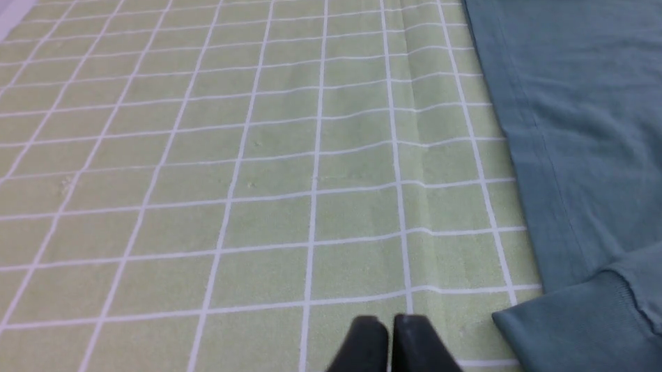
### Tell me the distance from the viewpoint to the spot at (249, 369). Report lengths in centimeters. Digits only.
27.4

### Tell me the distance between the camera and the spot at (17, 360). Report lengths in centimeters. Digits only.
29.7

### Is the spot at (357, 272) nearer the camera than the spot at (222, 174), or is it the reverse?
spot at (357, 272)

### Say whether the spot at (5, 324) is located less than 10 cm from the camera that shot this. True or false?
false

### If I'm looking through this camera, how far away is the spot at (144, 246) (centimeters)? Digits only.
34.6

